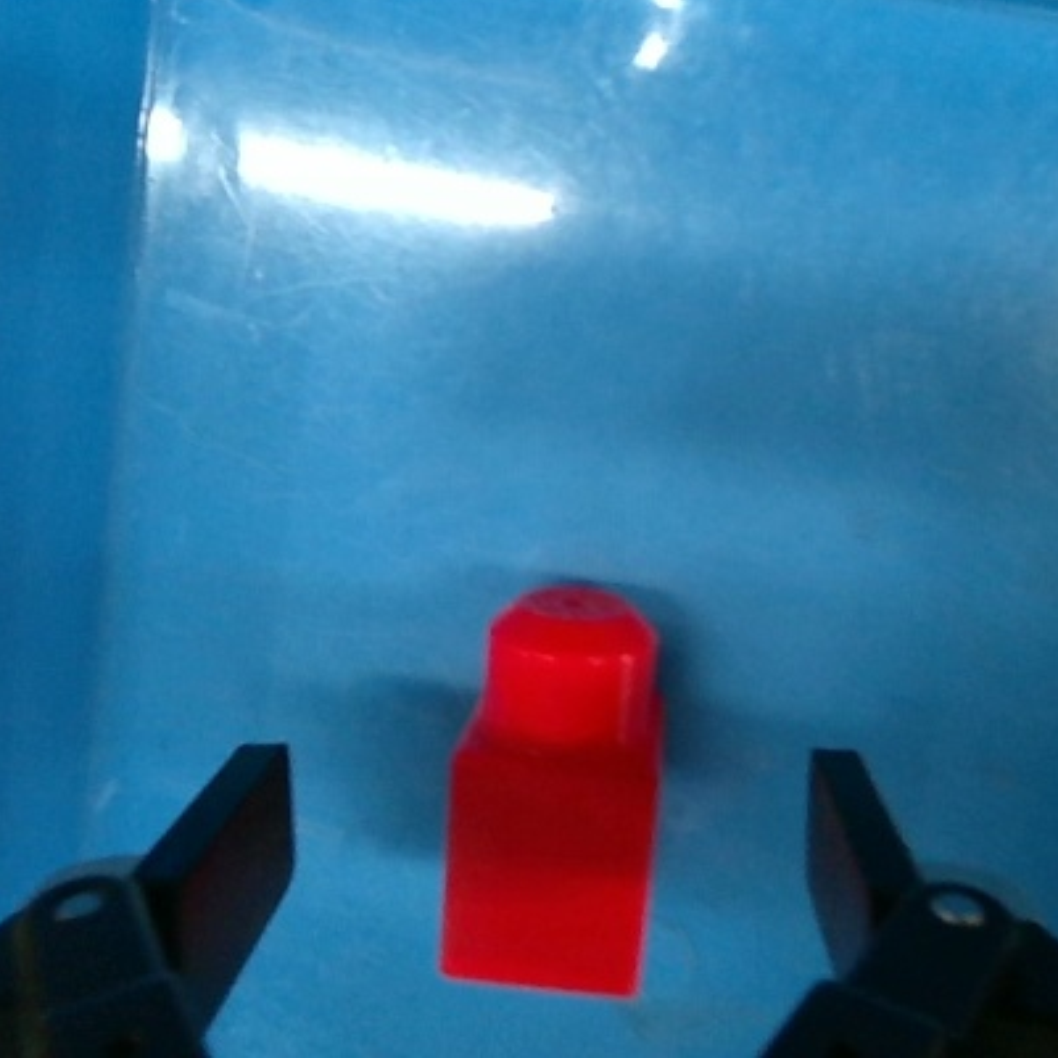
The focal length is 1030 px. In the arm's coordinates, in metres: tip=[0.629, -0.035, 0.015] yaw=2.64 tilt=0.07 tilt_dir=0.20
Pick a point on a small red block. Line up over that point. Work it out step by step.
Small red block: at (552, 824)
Where the gripper would land: (548, 822)
Error right in the image ~ 0.002 m
Error up in the image ~ 0.005 m
Image right, in the arm's axes = (cos(yaw), sin(yaw)) = (cos(2.64), sin(2.64)) = (-0.877, 0.481)
Image up, in the arm's axes = (-sin(yaw), cos(yaw)) = (-0.481, -0.877)
Move = error right * image right + error up * image up = 0.002 * (-0.877, 0.481) + 0.005 * (-0.481, -0.877) = (-0.004, -0.003) m
New position = tip + move = (0.629, -0.035) + (-0.004, -0.003) = (0.625, -0.038) m
Length of the move = sqrt((-0.004)**2 + (-0.003)**2) = 0.005 m
Lined up to begin with (within 0.02 m)? 0.005 < 0.02, so yes
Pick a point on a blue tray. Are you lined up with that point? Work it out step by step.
Blue tray: at (22, 320)
Where the gripper would land: (548, 822)
Error right in the image ~ -0.079 m
Error up in the image ~ 0.082 m
Image right, in the arm's axes = (cos(yaw), sin(yaw)) = (cos(2.64), sin(2.64)) = (-0.877, 0.481)
Image up, in the arm's axes = (-sin(yaw), cos(yaw)) = (-0.481, -0.877)
Move = error right * image right + error up * image up = -0.079 * (-0.877, 0.481) + 0.082 * (-0.481, -0.877) = (0.030, -0.110) m
New position = tip + move = (0.629, -0.035) + (0.030, -0.110) = (0.659, -0.145) m
Length of the move = sqrt(0.030**2 + (-0.110)**2) = 0.114 m
Lined up (within 0.02 m)? 0.114 >= 0.02, so no
